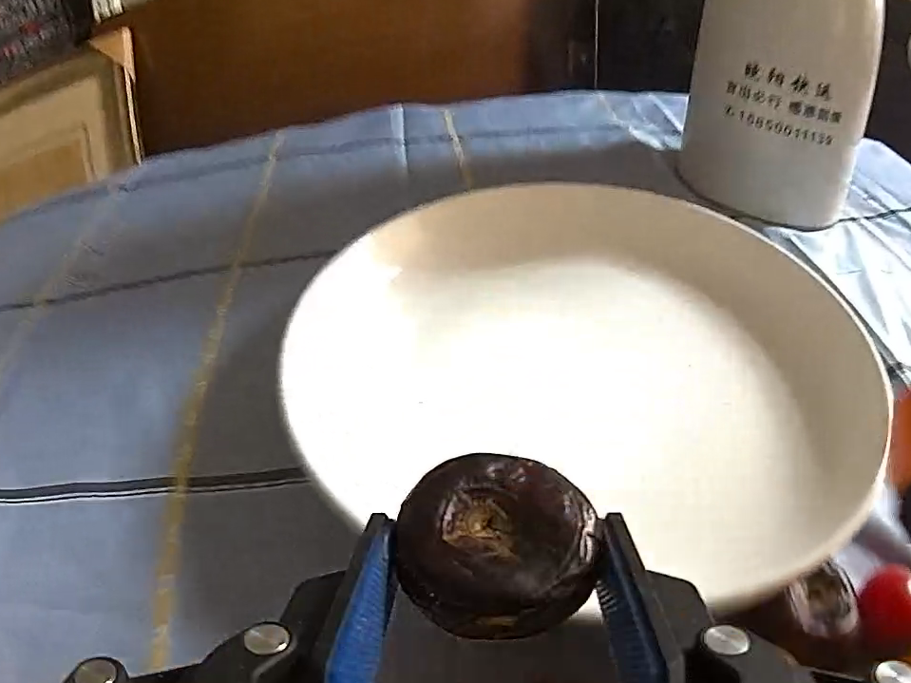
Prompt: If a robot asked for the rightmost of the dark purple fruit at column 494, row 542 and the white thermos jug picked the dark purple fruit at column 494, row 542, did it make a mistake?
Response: yes

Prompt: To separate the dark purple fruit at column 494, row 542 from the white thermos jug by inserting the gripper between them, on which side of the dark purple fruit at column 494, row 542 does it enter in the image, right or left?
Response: right

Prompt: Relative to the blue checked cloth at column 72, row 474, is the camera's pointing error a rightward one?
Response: yes

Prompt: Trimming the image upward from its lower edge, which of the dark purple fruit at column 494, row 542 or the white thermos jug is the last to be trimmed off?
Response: the white thermos jug

